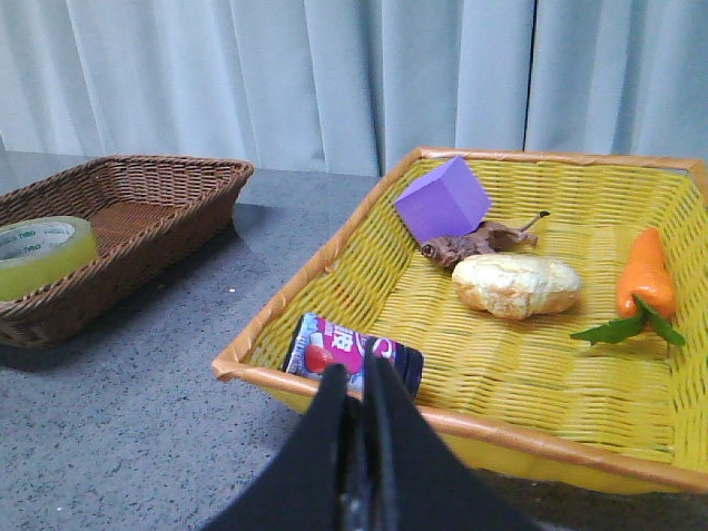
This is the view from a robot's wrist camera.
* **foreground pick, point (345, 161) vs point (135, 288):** Point (135, 288)
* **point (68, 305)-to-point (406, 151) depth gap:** 12.7 inches
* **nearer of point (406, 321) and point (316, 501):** Point (316, 501)
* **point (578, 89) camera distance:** 25.6 inches
